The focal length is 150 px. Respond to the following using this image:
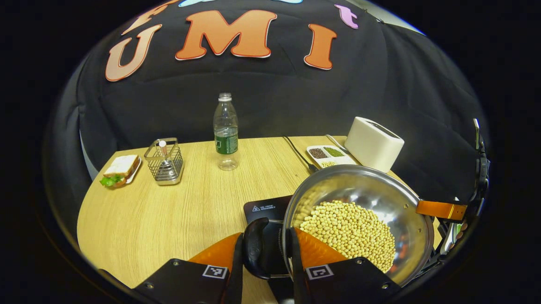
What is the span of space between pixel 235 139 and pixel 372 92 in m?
0.87

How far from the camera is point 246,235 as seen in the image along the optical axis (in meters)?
0.11

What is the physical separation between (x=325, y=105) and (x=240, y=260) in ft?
2.52

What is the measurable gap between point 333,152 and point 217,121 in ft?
1.28

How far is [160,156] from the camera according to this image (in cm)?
27.3

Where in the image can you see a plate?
(133, 173)

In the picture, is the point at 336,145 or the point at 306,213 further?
the point at 336,145

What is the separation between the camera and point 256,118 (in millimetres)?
649

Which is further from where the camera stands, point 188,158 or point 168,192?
point 188,158

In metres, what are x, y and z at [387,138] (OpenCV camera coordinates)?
(0.352, -0.054, 0.343)

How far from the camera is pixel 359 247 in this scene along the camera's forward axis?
14.8 centimetres

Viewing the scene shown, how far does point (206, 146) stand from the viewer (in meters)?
0.51

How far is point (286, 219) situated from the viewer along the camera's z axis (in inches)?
5.27

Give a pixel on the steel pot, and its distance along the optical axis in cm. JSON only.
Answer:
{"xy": [364, 191], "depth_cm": 23.5}

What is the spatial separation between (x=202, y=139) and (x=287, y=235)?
0.64 meters

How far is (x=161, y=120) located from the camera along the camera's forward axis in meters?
0.52

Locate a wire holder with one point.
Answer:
(164, 160)

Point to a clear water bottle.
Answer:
(225,130)

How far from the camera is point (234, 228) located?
9.80 inches

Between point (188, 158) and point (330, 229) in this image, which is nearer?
point (330, 229)

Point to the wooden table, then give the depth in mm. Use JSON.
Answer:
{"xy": [191, 209], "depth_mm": 271}

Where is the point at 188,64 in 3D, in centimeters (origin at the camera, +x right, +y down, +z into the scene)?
(-30.8, -39.2, 41.5)

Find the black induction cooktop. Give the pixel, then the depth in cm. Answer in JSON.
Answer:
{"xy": [266, 209], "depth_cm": 23.2}
